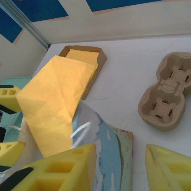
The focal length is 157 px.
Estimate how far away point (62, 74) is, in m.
0.25
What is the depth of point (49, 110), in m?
0.23
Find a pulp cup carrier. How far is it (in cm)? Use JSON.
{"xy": [169, 95], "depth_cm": 40.6}
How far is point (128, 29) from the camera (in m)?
0.66
